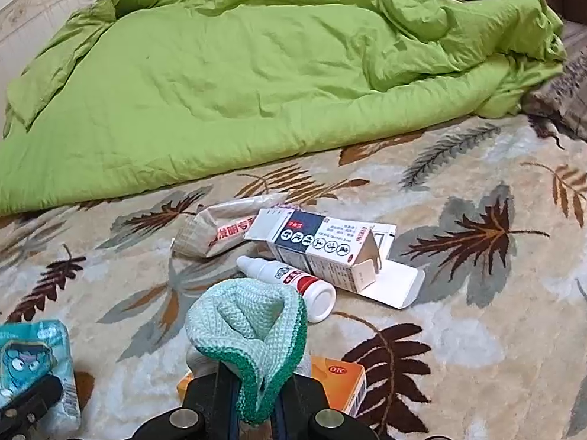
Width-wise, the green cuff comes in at 0.029 m.
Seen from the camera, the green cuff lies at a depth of 0.110 m.
